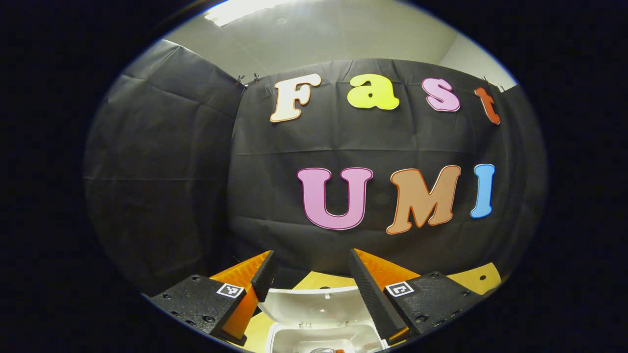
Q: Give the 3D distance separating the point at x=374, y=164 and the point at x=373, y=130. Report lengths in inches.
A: Approx. 6.2 in
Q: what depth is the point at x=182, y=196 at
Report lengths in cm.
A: Approx. 42.0 cm
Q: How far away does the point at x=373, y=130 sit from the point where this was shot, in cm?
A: Approx. 56.0 cm
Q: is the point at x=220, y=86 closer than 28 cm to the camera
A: No
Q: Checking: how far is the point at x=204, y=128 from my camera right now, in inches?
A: Approx. 20.7 in
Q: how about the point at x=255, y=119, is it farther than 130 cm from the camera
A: No
